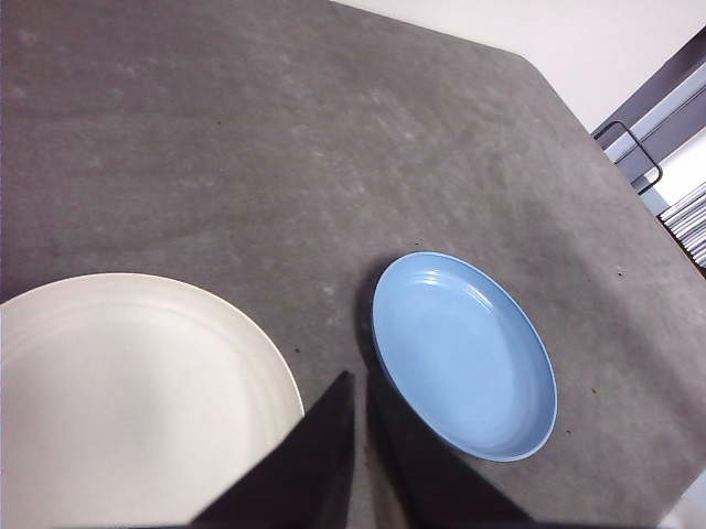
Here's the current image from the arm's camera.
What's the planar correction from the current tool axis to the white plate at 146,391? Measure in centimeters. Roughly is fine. left 13, then down 11
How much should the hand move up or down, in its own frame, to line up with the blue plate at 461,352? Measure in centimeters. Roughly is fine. down 16
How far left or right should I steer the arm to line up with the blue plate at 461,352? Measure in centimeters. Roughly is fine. right 9
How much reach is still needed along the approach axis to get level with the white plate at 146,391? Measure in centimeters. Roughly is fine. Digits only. 16
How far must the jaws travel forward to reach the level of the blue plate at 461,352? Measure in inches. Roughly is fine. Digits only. 12
